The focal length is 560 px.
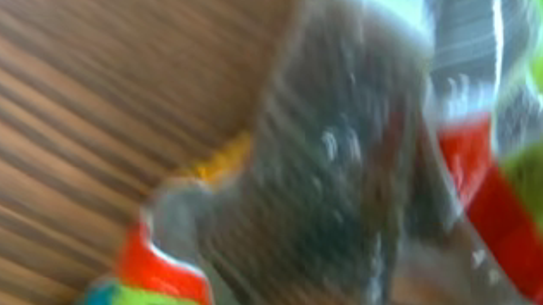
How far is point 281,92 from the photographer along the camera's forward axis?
12.1 cm

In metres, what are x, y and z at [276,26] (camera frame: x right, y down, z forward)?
(0.001, -0.027, 0.120)

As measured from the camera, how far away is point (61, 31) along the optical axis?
11.2 centimetres

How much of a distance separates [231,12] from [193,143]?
1.19 inches

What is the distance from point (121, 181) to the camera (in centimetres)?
12.6

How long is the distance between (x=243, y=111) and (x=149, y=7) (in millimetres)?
30

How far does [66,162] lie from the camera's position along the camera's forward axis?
122mm

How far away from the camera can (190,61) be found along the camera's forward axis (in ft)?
0.390

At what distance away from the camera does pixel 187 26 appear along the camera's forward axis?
0.116 m

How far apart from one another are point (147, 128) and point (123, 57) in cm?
1.6

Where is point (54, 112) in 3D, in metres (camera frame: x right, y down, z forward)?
(-0.046, -0.008, 0.118)

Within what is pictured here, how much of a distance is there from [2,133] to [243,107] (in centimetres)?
5.2

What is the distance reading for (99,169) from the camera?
0.124 meters

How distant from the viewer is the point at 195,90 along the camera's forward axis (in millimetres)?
121

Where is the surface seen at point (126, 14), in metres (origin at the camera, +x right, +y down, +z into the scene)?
(-0.030, -0.028, 0.113)

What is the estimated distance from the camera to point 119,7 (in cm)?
11.3
